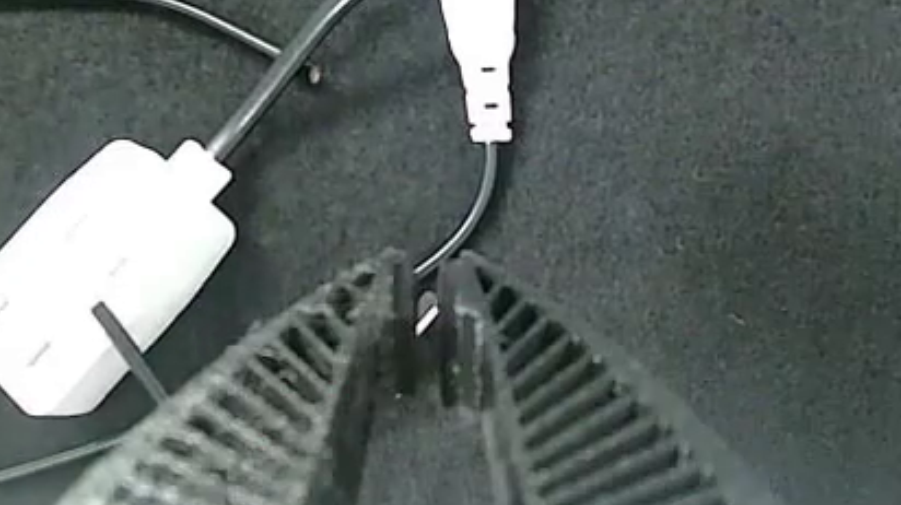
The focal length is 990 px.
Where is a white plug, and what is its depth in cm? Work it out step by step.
Position in the image: (132, 235)
Edges: (37, 209), (164, 326)
Span in the image = √((164 - 37)² + (326 - 209)²) = 173 px
Real span ≈ 3.3 cm
Distance = focal length × real span / span in the image = 990 × 3.3 / 173 = 18.9 cm
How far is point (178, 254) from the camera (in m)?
0.185
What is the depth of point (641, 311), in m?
0.186
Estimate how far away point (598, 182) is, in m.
0.193
